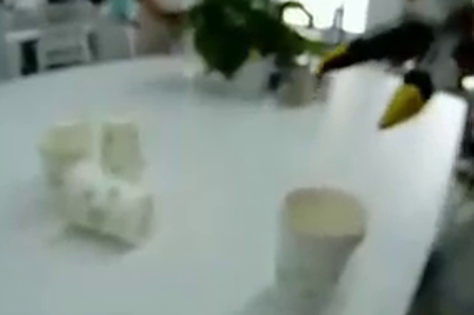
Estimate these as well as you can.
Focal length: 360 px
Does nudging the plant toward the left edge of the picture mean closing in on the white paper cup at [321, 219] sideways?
no

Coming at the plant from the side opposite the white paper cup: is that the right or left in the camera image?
left

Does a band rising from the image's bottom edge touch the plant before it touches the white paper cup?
no

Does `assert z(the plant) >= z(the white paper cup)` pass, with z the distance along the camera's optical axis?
yes

